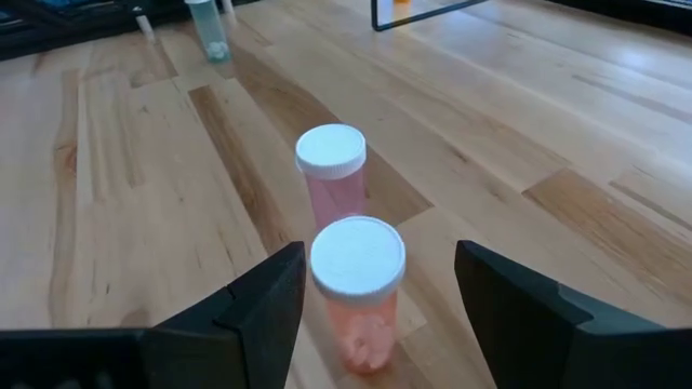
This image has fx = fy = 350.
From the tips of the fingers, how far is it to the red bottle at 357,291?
2.4 centimeters, roughly.
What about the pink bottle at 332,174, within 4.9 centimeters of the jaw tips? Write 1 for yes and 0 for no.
1
